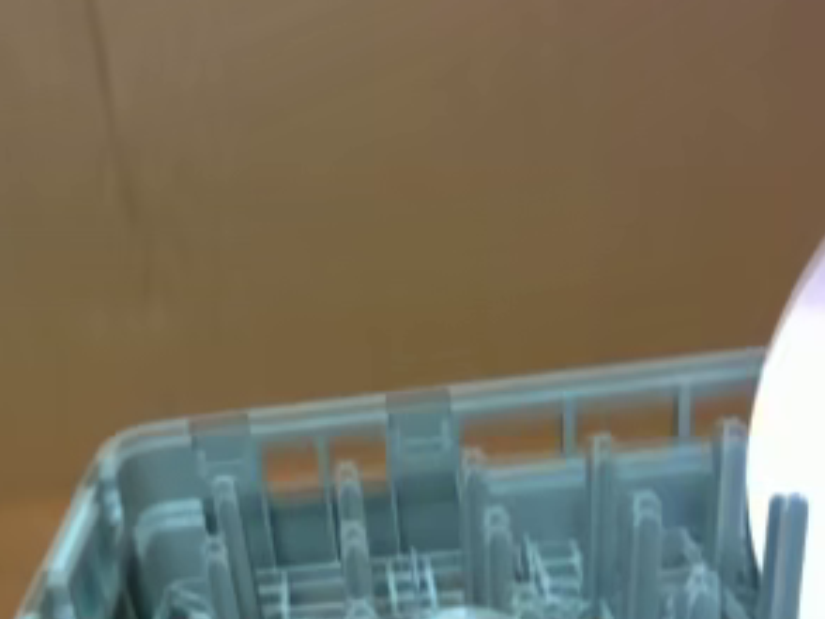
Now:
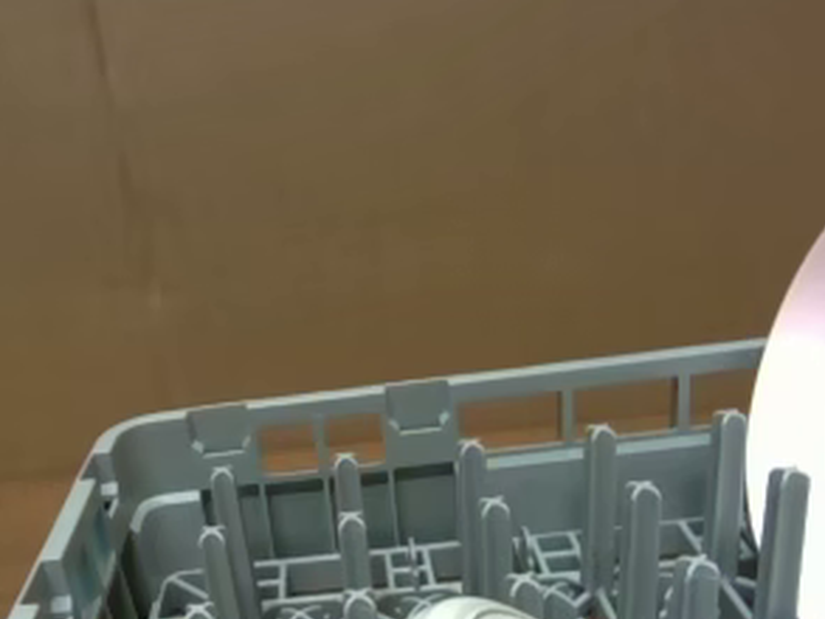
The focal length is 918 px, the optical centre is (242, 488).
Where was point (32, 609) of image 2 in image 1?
[34, 618]
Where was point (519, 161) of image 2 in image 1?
[520, 171]
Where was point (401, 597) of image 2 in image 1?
[402, 605]
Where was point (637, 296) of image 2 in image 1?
[638, 305]
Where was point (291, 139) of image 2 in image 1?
[292, 149]
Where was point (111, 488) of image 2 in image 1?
[113, 497]
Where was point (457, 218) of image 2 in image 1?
[458, 227]
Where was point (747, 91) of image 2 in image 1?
[747, 100]
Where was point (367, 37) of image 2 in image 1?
[368, 48]
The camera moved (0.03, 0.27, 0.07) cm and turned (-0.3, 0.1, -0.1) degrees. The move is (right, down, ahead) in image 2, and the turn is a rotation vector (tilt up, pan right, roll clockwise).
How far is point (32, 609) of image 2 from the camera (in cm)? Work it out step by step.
Match in image 1: (34, 618)
Lens distortion: small
Corrected for the turn = (34, 618) rotated by (0.3, -0.1, 0.1) degrees = (32, 613)
Disparity in y = 613 - 609 = 4 px, too small to triangulate
Depth by eye ~ 30.1 cm
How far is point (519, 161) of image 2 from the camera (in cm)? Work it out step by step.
Match in image 1: (520, 171)
Lens distortion: small
Corrected for the turn = (520, 171) rotated by (0.3, -0.1, 0.1) degrees = (519, 166)
Disparity in y = 166 - 161 = 5 px, too small to triangulate
Depth by eye ~ 52.5 cm
